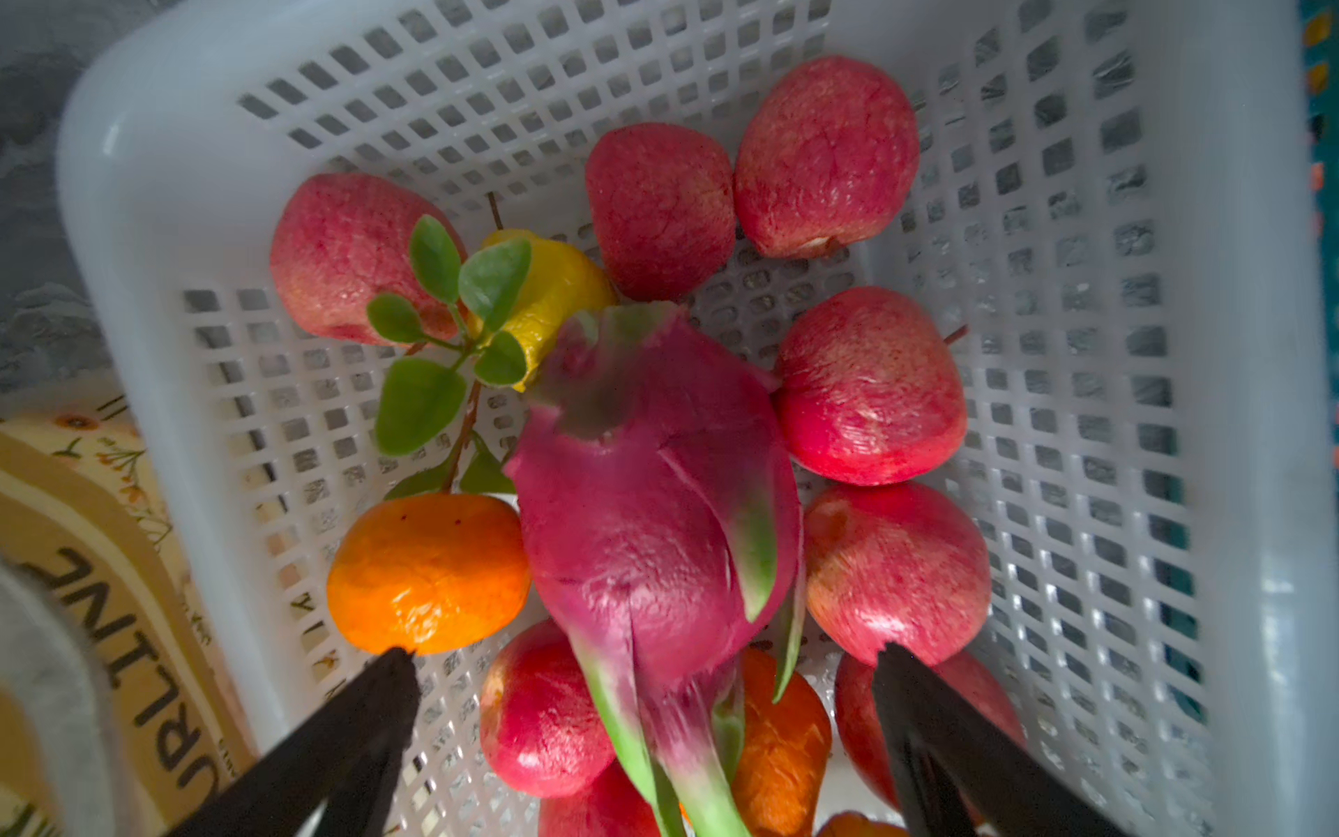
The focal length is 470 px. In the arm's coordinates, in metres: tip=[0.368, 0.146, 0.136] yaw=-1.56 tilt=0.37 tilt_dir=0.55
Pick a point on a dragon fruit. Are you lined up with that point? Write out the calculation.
Dragon fruit: pixel (653, 493)
Spot straight below the gripper: (660, 609)
Offset right in the image ≈ -0.002 m
Offset up in the image ≈ 0.027 m
Image right, in the arm's axes = (cos(yaw), sin(yaw)) = (cos(-1.56), sin(-1.56)) = (0.011, -1.000)
Image up, in the arm's axes = (-sin(yaw), cos(yaw)) = (1.000, 0.011)
Move = offset right × image right + offset up × image up = -0.002 × (0.011, -1.000) + 0.027 × (1.000, 0.011) = (0.027, 0.002) m
Goal = tip + move = (0.368, 0.146) + (0.027, 0.002) = (0.395, 0.148) m
Distance to move = √(0.027² + 0.002²) = 0.027 m
Lined up (within 0.02 m)? 0.027 ≥ 0.02, so no
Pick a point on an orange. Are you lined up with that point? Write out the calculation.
Orange: pixel (427, 573)
Spot straight below the gripper: (660, 609)
Offset right in the image ≈ -0.072 m
Offset up in the image ≈ -0.003 m
Image right, in the arm's axes = (cos(yaw), sin(yaw)) = (cos(-1.56), sin(-1.56)) = (0.011, -1.000)
Image up, in the arm's axes = (-sin(yaw), cos(yaw)) = (1.000, 0.011)
Move = offset right × image right + offset up × image up = -0.072 × (0.011, -1.000) + (-0.003) × (1.000, 0.011) = (-0.004, 0.072) m
Goal = tip + move = (0.368, 0.146) + (-0.004, 0.072) = (0.364, 0.218) m
Distance to move = √((-0.004)² + 0.072²) = 0.072 m
Lined up (within 0.02 m)? 0.072 ≥ 0.02, so no
